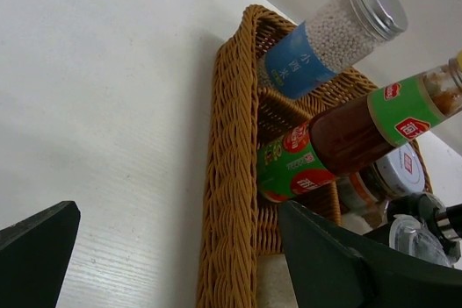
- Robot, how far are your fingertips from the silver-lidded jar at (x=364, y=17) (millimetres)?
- The gap is 229 millimetres.
